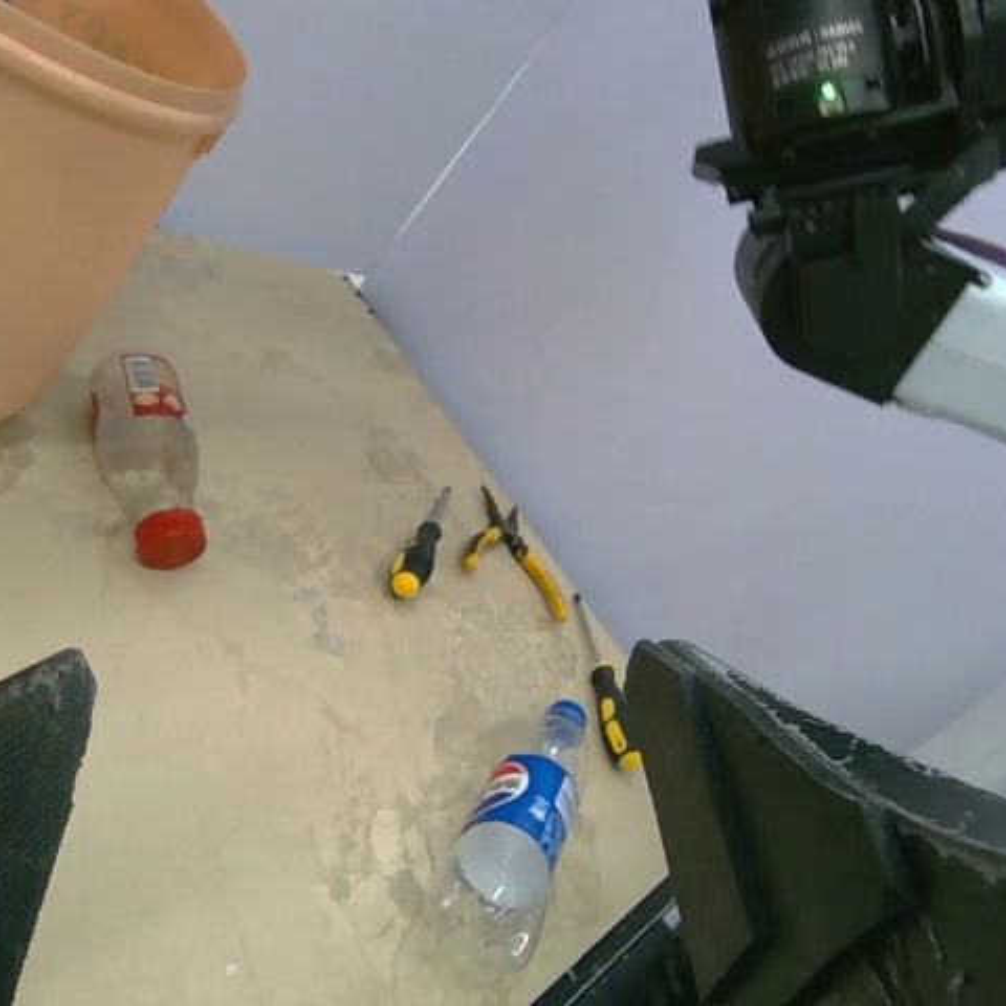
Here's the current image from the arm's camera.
Operator: Say the depth of the red cap at (172, 533). [inches]
Robot: 20.8 inches
Operator: Determine the physical width of the bottle at (147, 451). [inches]
Robot: 2.4 inches
Operator: The red cap at (172, 533) to the yellow-and-black screwdriver at (413, 564), how far (inches)?
Robot: 8.2 inches
